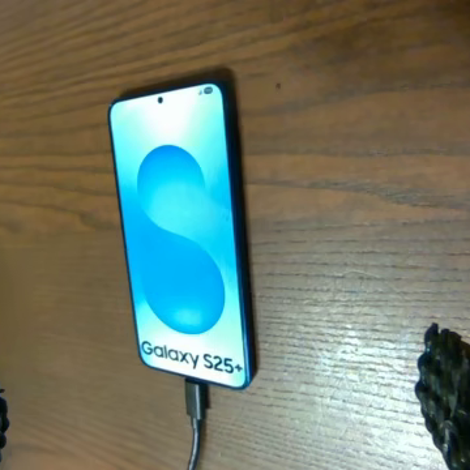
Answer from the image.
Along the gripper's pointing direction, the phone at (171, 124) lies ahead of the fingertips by 143 mm.
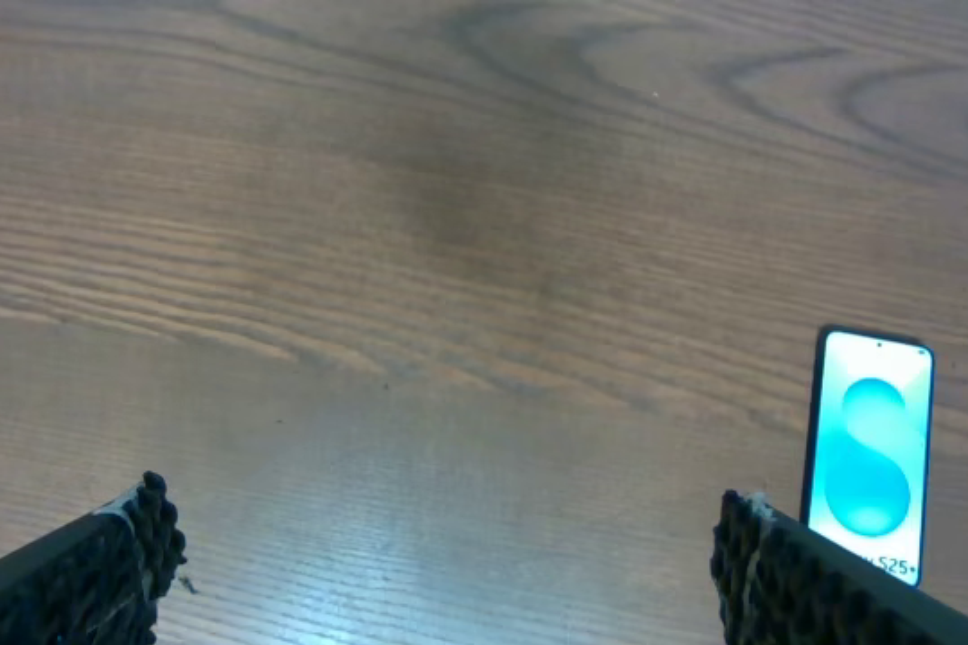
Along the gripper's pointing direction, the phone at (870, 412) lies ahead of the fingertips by 246 mm.
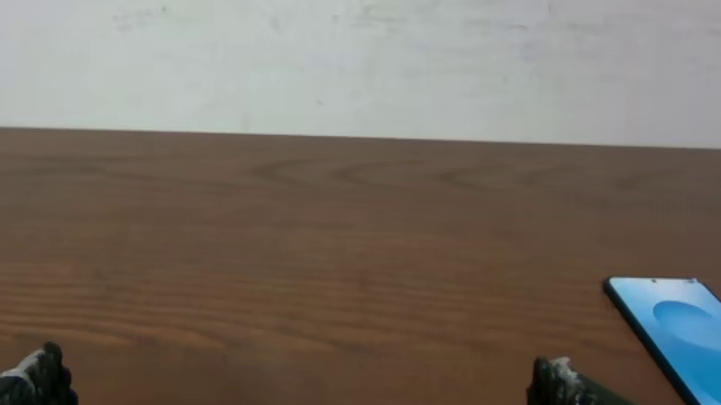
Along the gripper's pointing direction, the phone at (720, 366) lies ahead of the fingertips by 163 mm.
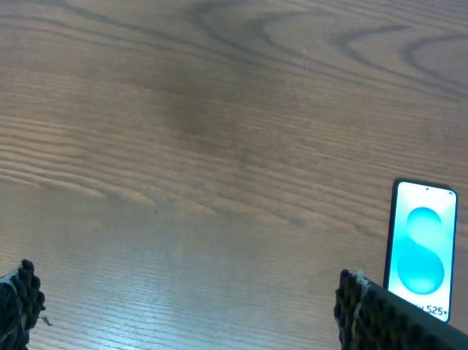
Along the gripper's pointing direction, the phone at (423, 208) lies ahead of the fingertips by 258 mm.
